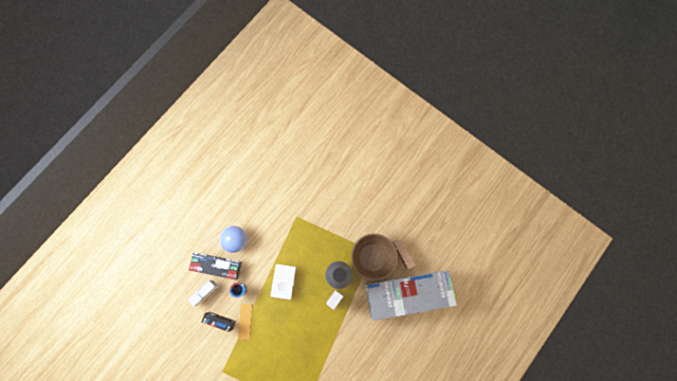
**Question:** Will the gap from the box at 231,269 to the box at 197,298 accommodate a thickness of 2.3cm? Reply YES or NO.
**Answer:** NO

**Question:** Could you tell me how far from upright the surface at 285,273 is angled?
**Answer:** 90°

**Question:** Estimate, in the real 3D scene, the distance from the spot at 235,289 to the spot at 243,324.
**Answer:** 8.5cm

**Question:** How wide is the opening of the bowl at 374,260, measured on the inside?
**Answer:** 10.3cm

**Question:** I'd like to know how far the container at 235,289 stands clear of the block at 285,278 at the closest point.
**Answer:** 5.9cm

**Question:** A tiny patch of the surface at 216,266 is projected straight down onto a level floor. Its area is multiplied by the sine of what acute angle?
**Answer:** 90°

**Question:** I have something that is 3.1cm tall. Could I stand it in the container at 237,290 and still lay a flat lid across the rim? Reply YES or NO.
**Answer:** YES

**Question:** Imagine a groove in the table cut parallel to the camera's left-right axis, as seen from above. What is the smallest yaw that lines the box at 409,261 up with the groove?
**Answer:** 61°

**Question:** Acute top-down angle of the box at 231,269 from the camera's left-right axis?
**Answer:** 11°

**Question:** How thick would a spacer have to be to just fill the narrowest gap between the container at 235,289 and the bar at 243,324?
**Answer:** 1.7cm

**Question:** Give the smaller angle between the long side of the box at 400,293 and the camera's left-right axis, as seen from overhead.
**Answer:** 10°

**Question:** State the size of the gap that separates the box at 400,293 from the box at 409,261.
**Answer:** 1.7cm

